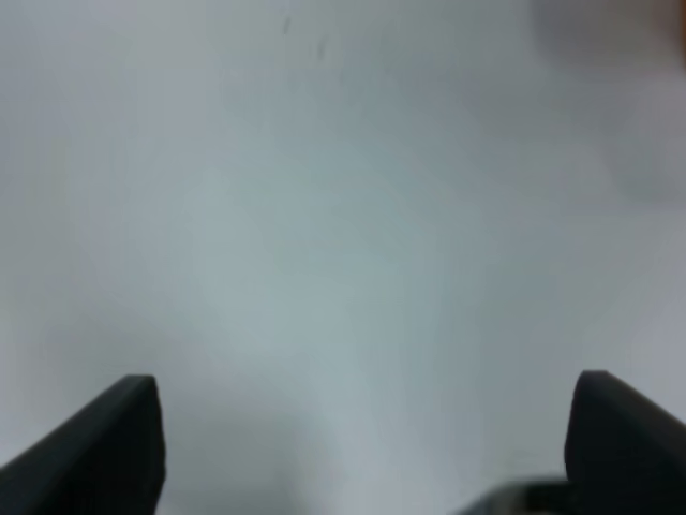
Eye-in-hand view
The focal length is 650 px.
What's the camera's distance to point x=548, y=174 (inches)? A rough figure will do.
approximately 16 in
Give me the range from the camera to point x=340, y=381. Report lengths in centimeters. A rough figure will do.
approximately 41 cm
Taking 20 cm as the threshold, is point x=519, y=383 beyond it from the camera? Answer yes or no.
yes
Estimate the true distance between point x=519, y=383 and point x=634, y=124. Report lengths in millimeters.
approximately 177 mm
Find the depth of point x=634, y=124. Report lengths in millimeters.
approximately 409 mm
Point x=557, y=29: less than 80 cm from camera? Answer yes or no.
yes
